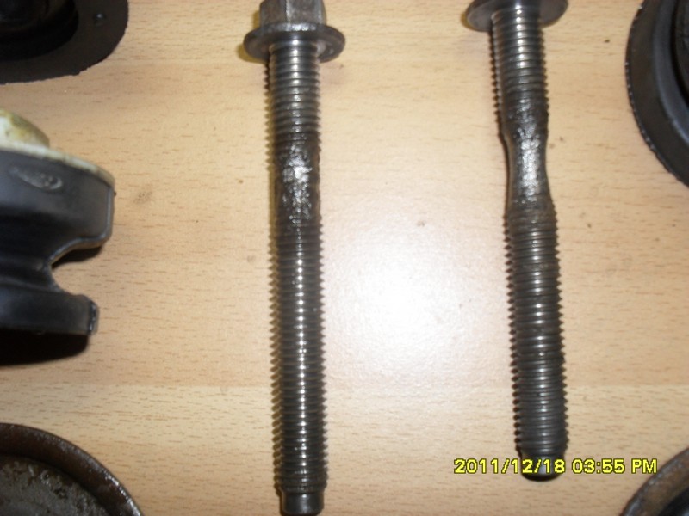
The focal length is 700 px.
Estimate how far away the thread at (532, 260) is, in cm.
16.3
